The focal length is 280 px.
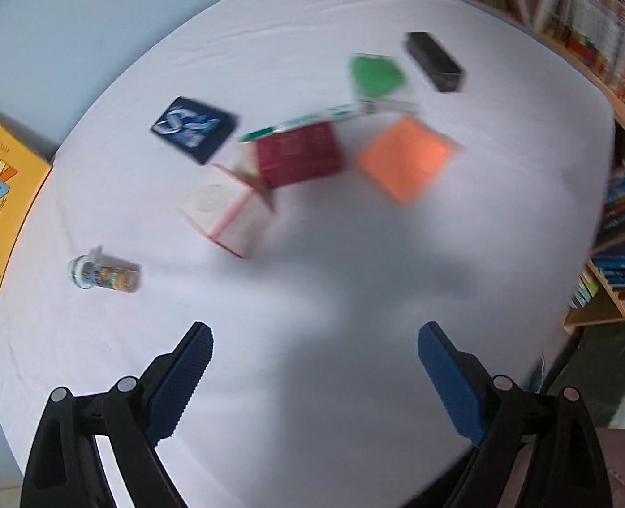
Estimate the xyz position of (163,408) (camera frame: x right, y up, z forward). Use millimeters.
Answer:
(-45, -46, 64)

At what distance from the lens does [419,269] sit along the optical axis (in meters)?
0.176

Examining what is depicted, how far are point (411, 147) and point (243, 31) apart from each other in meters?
0.322

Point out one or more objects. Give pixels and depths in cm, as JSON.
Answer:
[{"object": "small cup", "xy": [105, 273], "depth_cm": 19.7}, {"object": "white table", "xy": [359, 290], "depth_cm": 18.1}, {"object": "green packet", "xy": [376, 75], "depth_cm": 20.8}, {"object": "pink-edged white box", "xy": [225, 213], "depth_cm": 16.1}, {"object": "dark red box", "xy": [299, 156], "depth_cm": 18.4}, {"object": "orange packet", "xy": [407, 157], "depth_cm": 18.2}]

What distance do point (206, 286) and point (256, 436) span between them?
0.120 meters

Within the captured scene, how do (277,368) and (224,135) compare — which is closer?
(277,368)

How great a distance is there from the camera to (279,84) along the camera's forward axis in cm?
24.3

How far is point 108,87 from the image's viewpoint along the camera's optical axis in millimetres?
348

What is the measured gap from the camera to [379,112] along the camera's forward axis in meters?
0.213

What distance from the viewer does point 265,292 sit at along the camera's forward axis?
192 mm

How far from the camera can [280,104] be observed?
0.771 feet

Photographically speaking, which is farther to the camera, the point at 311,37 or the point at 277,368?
the point at 311,37

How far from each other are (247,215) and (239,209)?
1.1 cm

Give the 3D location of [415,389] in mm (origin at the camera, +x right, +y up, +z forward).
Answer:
(68, -90, 157)

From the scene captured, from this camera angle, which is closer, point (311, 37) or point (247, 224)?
point (247, 224)

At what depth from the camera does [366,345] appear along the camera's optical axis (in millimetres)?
171

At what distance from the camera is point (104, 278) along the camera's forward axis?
0.196m

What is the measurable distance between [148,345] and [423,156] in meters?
0.269
